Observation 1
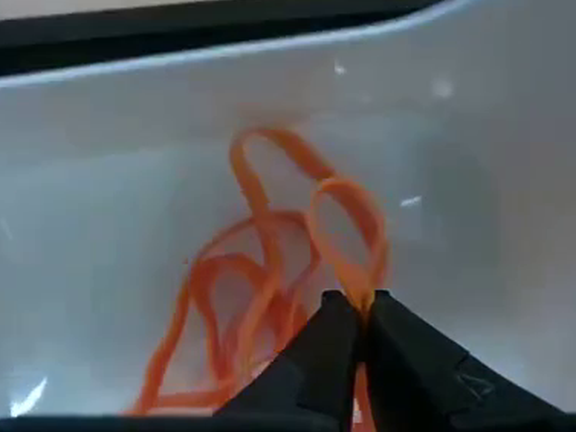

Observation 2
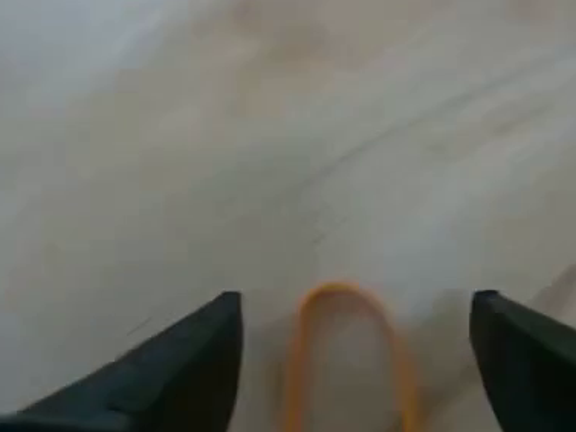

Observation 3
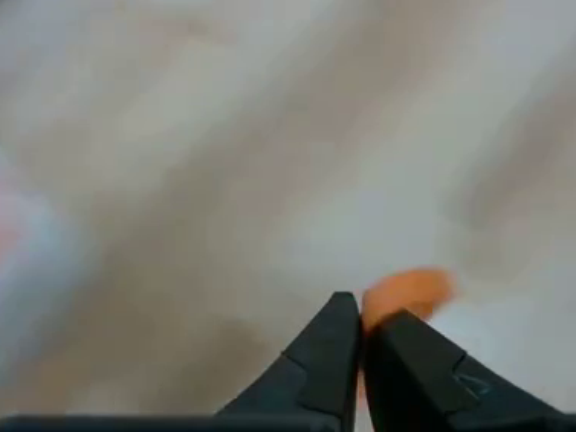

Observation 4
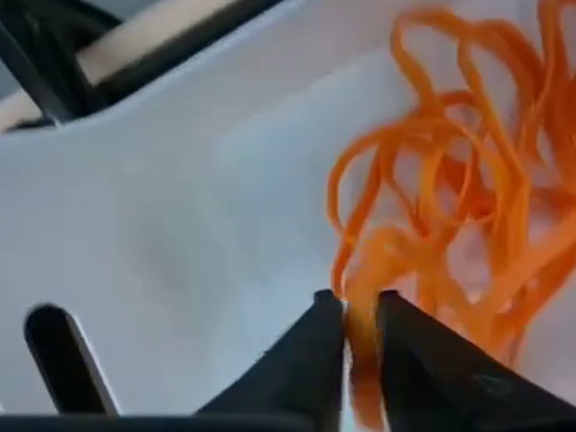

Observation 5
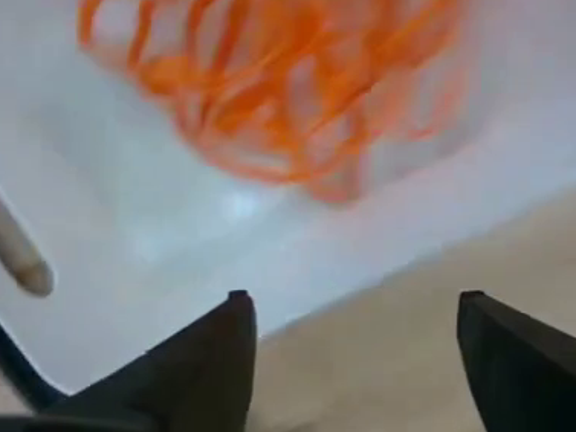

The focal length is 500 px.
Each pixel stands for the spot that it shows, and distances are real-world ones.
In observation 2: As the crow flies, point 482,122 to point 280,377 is 81 mm.
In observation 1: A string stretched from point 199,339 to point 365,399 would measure 54 mm.
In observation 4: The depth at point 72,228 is 159 mm.
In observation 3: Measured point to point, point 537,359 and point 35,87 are 246 mm apart.
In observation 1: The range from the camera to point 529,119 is 138 mm.
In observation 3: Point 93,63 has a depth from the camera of 225 mm.
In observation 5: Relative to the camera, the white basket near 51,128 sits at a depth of 219 mm.
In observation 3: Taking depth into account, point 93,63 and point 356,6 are 122 mm apart.
